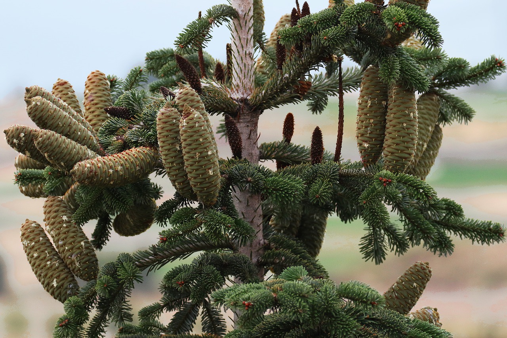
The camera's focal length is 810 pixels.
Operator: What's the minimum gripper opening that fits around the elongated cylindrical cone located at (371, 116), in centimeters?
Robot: 3.8 cm
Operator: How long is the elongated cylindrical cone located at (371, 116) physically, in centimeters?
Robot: 13.8 cm
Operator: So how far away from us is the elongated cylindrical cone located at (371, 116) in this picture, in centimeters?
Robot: 113.1 cm
